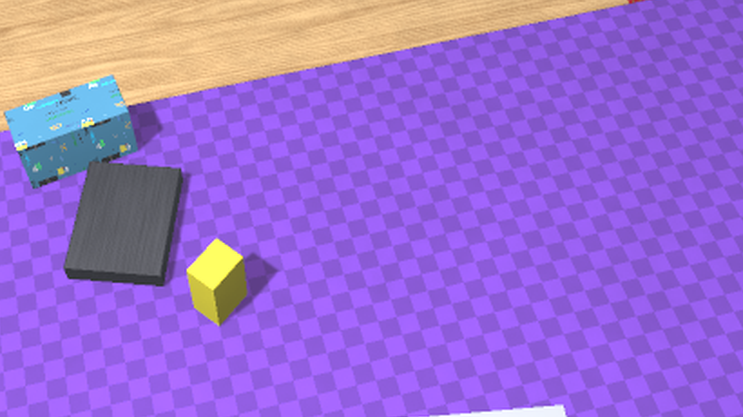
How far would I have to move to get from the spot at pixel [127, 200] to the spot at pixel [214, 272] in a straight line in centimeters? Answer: 11.6 cm.
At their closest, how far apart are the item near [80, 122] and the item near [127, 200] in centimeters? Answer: 0.5 cm.
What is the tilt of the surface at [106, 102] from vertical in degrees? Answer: 90 deg.
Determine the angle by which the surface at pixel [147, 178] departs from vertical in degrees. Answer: 90 deg.
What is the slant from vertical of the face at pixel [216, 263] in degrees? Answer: 90 deg.
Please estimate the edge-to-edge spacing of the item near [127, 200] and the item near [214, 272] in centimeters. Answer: 2.8 cm.
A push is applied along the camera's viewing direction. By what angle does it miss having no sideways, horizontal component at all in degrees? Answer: 30 deg.
